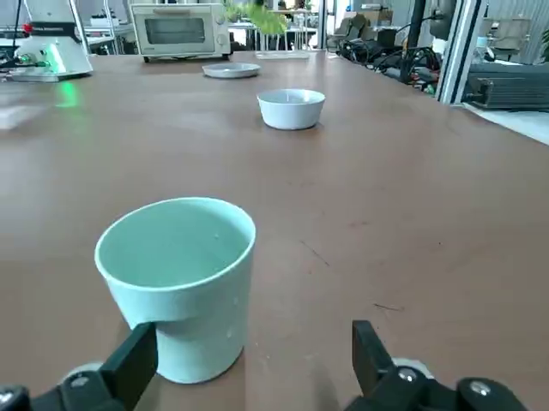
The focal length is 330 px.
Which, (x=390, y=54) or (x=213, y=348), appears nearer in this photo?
(x=213, y=348)

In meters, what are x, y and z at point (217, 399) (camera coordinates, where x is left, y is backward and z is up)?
(0.031, -0.175, -0.102)

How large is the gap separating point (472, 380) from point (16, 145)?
0.635 m

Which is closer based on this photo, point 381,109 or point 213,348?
point 213,348

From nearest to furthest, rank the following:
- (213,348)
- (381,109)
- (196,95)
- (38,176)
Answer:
(213,348), (38,176), (381,109), (196,95)

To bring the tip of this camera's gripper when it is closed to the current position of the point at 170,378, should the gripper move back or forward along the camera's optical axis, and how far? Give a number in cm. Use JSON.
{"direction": "forward", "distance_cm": 2.1}

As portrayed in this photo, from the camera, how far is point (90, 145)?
0.510 meters

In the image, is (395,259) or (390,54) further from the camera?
(390,54)

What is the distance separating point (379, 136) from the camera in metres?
0.541

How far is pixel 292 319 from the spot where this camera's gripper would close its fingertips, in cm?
7.1

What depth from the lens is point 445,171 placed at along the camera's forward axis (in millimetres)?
423

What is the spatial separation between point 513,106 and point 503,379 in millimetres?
720

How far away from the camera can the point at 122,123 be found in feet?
1.980

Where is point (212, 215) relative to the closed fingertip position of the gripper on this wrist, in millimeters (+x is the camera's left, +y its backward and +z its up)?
(28, -35, 50)

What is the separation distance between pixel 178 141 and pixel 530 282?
1.535 feet

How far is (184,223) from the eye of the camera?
0.635ft

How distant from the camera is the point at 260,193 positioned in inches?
14.77

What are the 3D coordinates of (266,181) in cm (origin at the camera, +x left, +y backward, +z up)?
(1.1, -40.1, 3.1)

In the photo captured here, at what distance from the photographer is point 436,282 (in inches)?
9.87

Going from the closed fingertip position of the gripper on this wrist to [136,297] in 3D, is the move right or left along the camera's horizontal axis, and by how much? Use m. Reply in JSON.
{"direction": "left", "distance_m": 0.046}

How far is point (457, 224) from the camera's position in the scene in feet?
1.045

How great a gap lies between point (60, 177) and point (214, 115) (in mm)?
314

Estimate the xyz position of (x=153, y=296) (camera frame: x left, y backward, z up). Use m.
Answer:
(0.048, -0.129, -0.035)

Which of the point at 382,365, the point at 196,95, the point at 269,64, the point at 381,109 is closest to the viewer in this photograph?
the point at 382,365

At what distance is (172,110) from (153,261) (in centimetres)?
56.5

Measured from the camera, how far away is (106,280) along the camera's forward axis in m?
0.135
